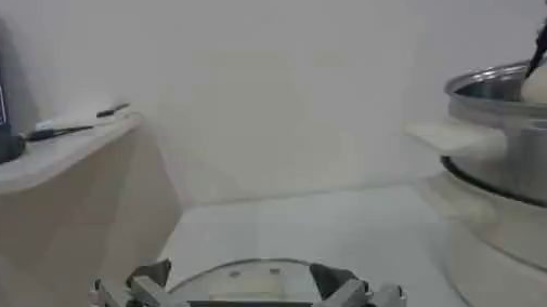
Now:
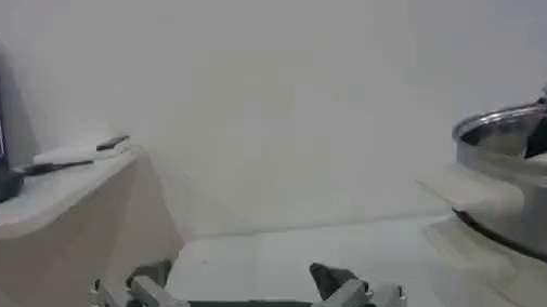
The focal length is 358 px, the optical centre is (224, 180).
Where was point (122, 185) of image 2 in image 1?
[123, 153]
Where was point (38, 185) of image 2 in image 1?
[39, 148]
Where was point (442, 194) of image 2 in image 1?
[429, 141]
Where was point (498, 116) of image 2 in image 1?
[492, 73]
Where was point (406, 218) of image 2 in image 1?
[402, 185]
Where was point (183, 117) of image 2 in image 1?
[182, 84]
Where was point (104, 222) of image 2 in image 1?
[105, 190]
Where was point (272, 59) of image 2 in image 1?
[270, 25]
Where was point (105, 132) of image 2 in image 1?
[106, 101]
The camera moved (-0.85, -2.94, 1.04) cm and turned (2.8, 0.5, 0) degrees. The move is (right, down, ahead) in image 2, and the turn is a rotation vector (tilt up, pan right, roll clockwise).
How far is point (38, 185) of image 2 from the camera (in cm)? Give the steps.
Same point in image 1: (39, 148)
Lens distortion: small
Corrected for the turn = (39, 148) rotated by (-2.8, -0.5, 0) degrees = (36, 165)
Shift in y = 165 − 185 = -20 px
Pixels from centre = 165 − 180 = -15 px
Depth = (focal length × move down − pixels from centre × move ahead) ÷ shift = (358 × (-2.94) − (-15) × 1.04) ÷ (-20) = (-1052.52 − (-15.6)) ÷ (-20) = -1036.92 ÷ (-20) = 51.8 cm
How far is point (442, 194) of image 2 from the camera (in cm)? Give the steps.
Same point in image 1: (429, 141)
Lens distortion: small
Corrected for the turn = (429, 141) rotated by (-2.8, -0.5, 0) degrees = (424, 159)
Shift in y = 159 − 194 = -35 px
Pixels from centre = 159 − 180 = -21 px
Depth = (focal length × move down − pixels from centre × move ahead) ÷ shift = (358 × (-2.94) − (-21) × 1.04) ÷ (-35) = (-1052.52 − (-21.84)) ÷ (-35) = -1030.68 ÷ (-35) = 29.4 cm
